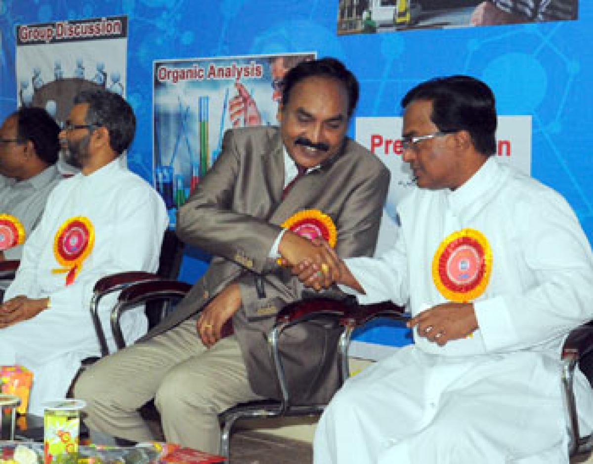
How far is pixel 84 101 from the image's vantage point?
4.43 metres

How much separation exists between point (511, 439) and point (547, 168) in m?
1.37

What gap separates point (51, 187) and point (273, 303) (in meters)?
1.94

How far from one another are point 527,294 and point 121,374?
1.50 meters

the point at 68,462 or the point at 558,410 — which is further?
the point at 558,410

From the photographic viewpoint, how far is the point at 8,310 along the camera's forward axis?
4.14 meters

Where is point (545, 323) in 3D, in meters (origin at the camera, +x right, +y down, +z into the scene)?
(0.74, 0.27, 2.87)

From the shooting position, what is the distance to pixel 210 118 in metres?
4.98

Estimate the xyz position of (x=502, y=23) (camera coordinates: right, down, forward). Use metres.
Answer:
(0.82, -0.83, 3.85)

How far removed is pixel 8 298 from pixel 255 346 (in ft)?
4.94

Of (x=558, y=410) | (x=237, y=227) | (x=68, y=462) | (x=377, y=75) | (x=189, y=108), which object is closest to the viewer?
(x=68, y=462)

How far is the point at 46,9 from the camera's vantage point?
5777 mm

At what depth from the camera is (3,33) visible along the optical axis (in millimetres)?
6062

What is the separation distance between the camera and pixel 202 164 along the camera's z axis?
5008mm

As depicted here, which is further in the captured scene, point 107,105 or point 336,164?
point 107,105

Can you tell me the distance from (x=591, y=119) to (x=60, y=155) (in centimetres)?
309

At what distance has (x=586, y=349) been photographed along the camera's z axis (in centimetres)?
280

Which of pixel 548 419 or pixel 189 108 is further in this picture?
pixel 189 108

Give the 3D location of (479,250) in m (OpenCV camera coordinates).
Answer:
(0.58, 0.06, 3.08)

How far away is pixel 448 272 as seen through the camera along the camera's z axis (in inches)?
124

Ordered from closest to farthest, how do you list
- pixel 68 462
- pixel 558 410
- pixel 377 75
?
pixel 68 462, pixel 558 410, pixel 377 75

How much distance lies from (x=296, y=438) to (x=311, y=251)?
5.34 ft

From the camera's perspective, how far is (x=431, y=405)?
2.99 meters
